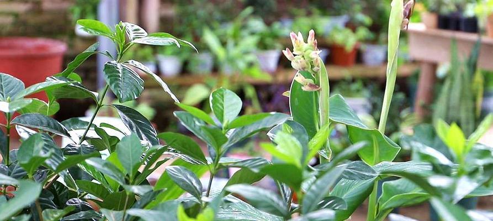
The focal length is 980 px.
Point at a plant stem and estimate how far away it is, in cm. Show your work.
Location: (94, 114)
Opposite edges: (79, 144), (108, 84)
Size in pixels = sqrt((108 - 79)**2 + (144 - 84)**2) = 67 px
True size ~ 12.1 cm
Depth = focal length * true size / size in pixels = 980 * 12.1 / 67 = 177.0 cm
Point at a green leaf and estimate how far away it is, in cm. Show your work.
Location: (305, 106)
Opposite edges: (299, 72), (312, 137)
Size in pixels = sqrt((312 - 299)**2 + (137 - 72)**2) = 66 px
True size ~ 12.9 cm
Depth = focal length * true size / size in pixels = 980 * 12.9 / 66 = 191.5 cm
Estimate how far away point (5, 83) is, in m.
1.773
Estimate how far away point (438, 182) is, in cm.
162.0
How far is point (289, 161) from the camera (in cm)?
162.6
